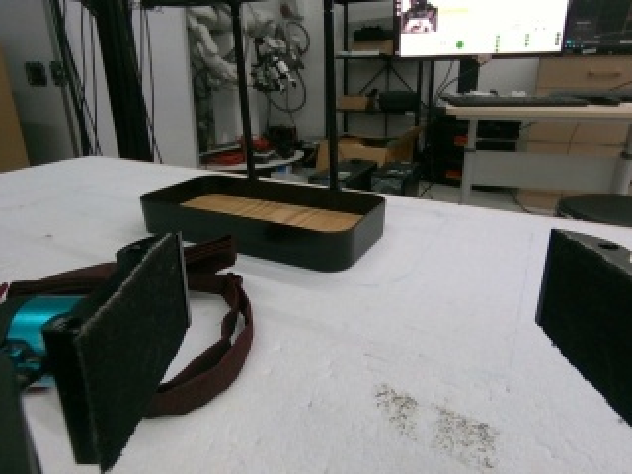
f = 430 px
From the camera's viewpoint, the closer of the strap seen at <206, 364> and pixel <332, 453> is pixel <332, 453>.
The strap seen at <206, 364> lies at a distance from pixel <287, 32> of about 343.5 cm.
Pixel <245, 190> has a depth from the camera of 42.6 cm.
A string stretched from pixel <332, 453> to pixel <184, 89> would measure 266.9 cm.
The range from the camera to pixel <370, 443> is 16.4 cm.
